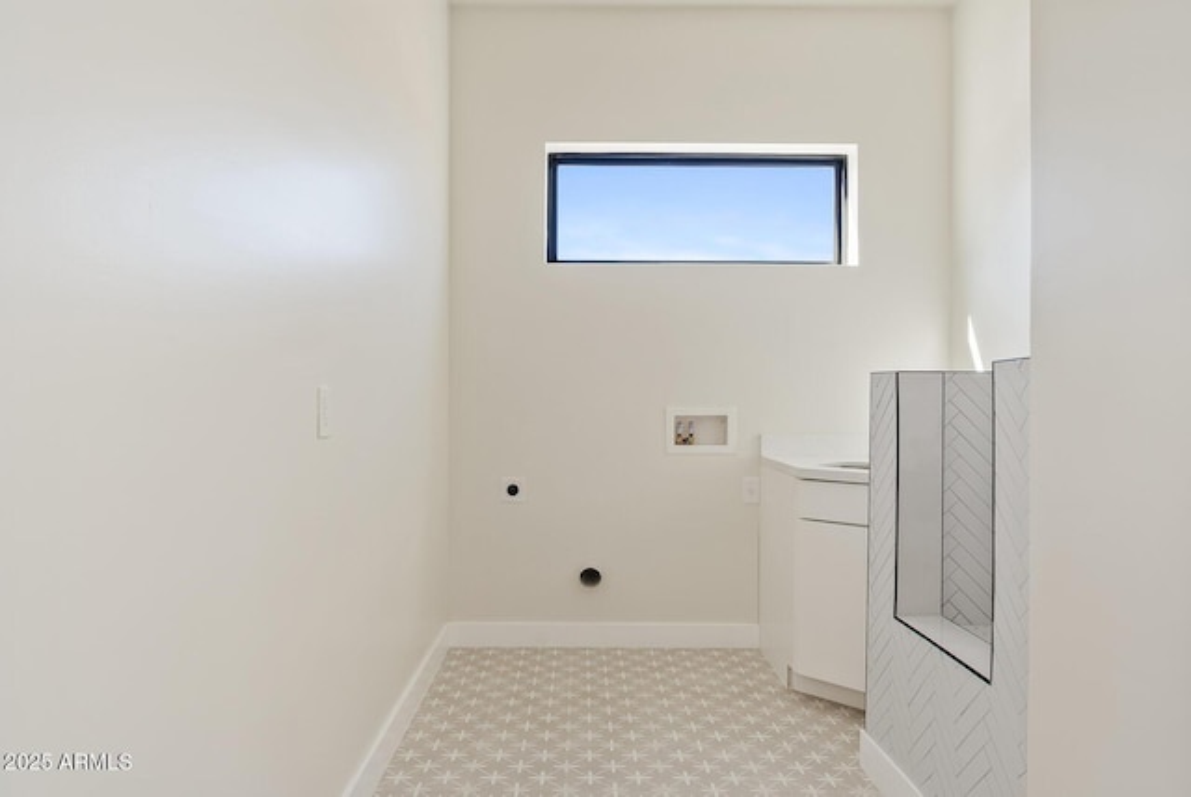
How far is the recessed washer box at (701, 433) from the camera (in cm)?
349.4
